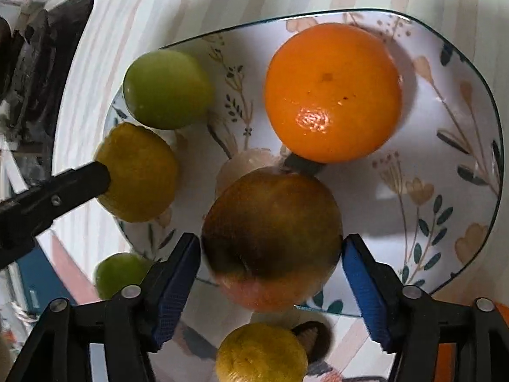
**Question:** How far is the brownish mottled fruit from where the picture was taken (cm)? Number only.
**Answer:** 8.8

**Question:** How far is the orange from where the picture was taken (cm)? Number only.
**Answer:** 9.3

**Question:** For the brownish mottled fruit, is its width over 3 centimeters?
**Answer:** yes

